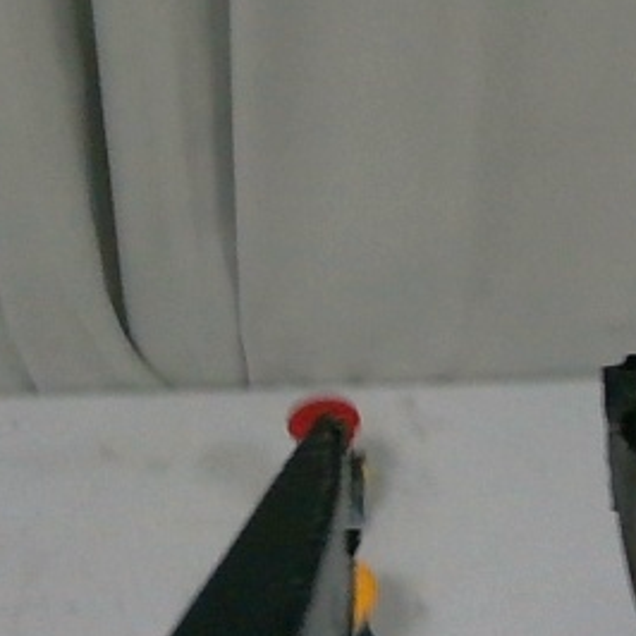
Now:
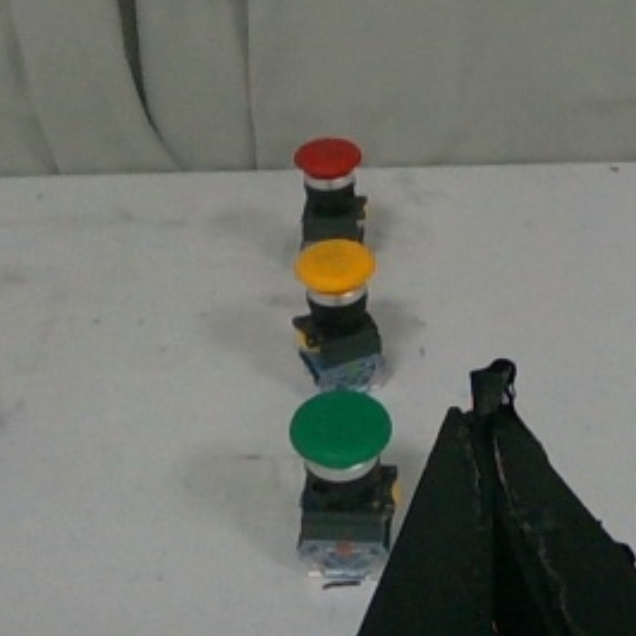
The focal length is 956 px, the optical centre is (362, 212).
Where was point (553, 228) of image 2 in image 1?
[569, 470]
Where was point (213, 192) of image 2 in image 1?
[202, 419]
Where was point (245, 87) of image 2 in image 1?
[235, 313]
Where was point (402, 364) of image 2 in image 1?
out of view
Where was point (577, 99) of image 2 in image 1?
[592, 320]
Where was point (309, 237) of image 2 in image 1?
hidden
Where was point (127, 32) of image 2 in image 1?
[108, 261]
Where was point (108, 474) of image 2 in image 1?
out of view
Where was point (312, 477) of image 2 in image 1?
out of view
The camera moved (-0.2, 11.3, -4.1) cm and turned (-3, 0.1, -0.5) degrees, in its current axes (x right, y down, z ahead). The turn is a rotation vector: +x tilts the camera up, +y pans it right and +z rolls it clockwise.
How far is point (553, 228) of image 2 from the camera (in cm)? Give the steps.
Same point in image 1: (569, 470)
Lens distortion: small
Corrected for the turn = (569, 470) rotated by (3, -0.1, 0.5) degrees = (563, 419)
Disparity in y = 419 - 228 = 191 px
Pixels from centre = 419 - 212 = 207 px
Depth = (focal length × move down - pixels from centre × move ahead) / disparity = (956 × 11.3 - 207 × (-4.1)) / 191 = (10802.8 - (-848.7)) / 191 = 11651.5 / 191 = 61.0 cm
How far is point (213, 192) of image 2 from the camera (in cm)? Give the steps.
Same point in image 1: (202, 419)
Lens distortion: small
Corrected for the turn = (202, 419) rotated by (3, -0.1, 0.5) degrees = (200, 366)
Disparity in y = 366 - 192 = 174 px
Pixels from centre = 366 - 212 = 154 px
Depth = (focal length × move down - pixels from centre × move ahead) / disparity = (956 × 11.3 - 154 × (-4.1)) / 174 = (10802.8 - (-631.4)) / 174 = 11434.2 / 174 = 65.7 cm
